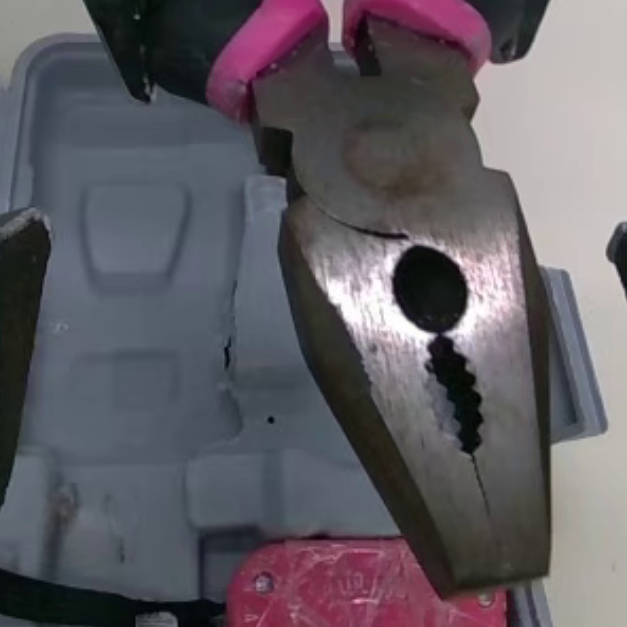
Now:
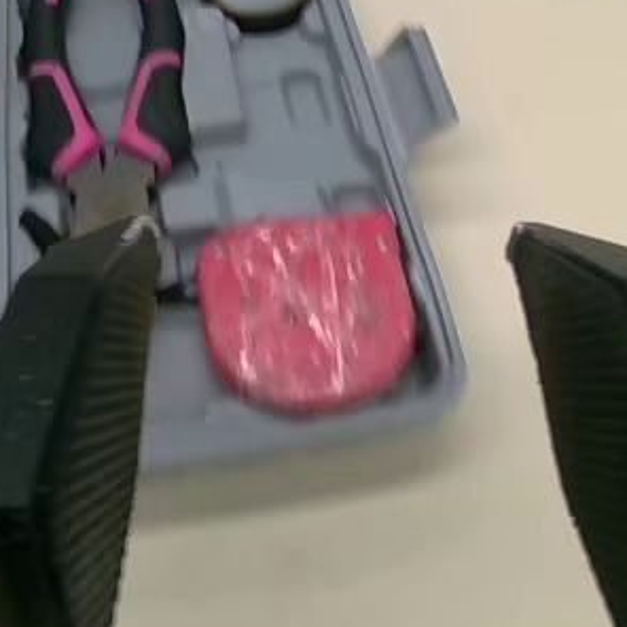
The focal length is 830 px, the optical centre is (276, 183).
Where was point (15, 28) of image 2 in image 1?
[24, 177]
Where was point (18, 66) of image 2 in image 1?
hidden
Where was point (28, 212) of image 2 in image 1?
hidden
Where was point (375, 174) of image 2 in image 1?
hidden
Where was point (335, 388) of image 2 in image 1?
out of view
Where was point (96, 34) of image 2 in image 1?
[128, 191]
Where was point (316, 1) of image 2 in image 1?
hidden
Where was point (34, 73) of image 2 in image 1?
hidden
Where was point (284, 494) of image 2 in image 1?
out of view
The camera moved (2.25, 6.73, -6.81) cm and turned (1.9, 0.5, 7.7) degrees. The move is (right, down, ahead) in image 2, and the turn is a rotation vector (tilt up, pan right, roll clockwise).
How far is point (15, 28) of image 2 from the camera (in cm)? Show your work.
Match in image 1: (24, 177)
Lens distortion: small
Without the rotation = (24, 177) rotated by (-1.9, -0.5, -7.7) degrees = (19, 239)
Disparity in y = 239 - 28 = 211 px
Pixels from centre = 239 - 183 = 56 px
Depth = (focal length · move down - pixels from centre · move ahead) / disparity = (830 · 6.73 - 56 · (-6.81)) / 211 = (5585.9 - (-381.36)) / 211 = 5967.26 / 211 = 28.3 cm
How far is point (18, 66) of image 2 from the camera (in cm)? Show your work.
Match in image 1: hidden, so can't triangulate
Estimated depth ≈ 27.1 cm
